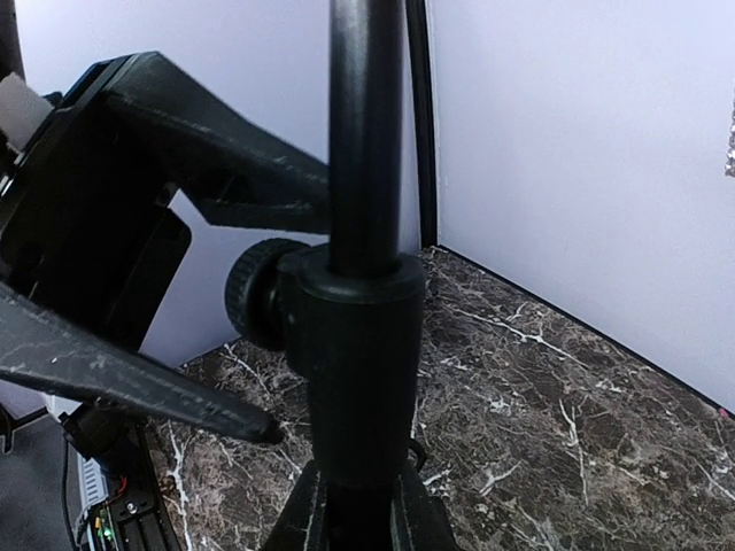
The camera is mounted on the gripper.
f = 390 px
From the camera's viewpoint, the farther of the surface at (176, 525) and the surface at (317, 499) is the surface at (176, 525).
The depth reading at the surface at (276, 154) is 0.086 m.
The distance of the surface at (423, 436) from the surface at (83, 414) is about 0.437 m.
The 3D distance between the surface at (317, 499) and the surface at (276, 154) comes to 0.076 m.
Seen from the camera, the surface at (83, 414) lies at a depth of 0.379 m.
